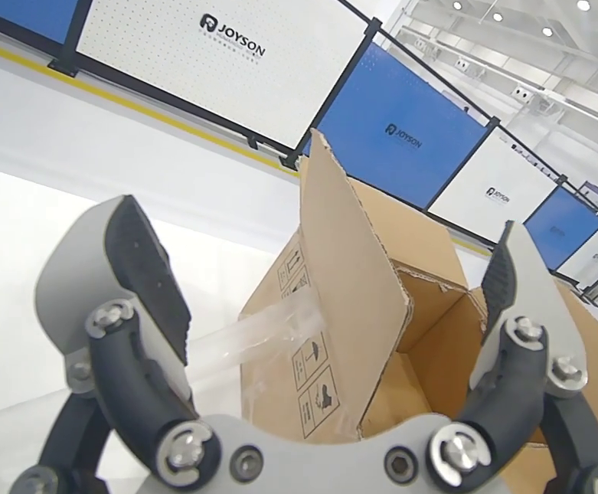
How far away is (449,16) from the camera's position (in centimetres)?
866.0

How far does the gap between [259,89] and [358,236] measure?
229.1cm

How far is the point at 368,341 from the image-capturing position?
22.3 cm

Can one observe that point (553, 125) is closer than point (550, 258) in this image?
No

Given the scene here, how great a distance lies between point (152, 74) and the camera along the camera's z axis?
208.9 cm

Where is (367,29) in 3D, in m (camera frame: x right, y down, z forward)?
(0.431, -1.389, 2.168)

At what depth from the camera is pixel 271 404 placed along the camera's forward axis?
0.353 metres

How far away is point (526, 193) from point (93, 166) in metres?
3.784

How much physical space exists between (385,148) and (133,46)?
185.7 centimetres

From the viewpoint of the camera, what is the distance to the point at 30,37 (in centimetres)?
184.1

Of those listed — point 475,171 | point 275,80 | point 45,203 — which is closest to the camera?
point 45,203

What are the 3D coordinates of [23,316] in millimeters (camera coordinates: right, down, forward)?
(-261, 66, 361)

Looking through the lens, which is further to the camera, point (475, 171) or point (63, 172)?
point (475, 171)

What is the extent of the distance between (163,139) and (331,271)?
1.977m

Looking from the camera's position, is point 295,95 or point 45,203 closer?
point 45,203

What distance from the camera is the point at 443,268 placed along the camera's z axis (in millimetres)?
542

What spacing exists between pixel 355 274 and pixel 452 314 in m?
0.372

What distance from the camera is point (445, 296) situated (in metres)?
0.545

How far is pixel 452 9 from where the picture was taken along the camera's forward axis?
866.1 cm

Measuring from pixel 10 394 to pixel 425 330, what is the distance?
0.519 meters

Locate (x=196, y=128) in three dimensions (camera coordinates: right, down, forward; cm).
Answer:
(-65.6, -76.0, 230.8)

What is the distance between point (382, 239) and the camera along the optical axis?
1.613 ft

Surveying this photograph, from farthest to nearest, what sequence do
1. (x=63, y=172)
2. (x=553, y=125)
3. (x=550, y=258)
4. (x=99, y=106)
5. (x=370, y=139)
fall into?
(x=553, y=125)
(x=550, y=258)
(x=370, y=139)
(x=99, y=106)
(x=63, y=172)
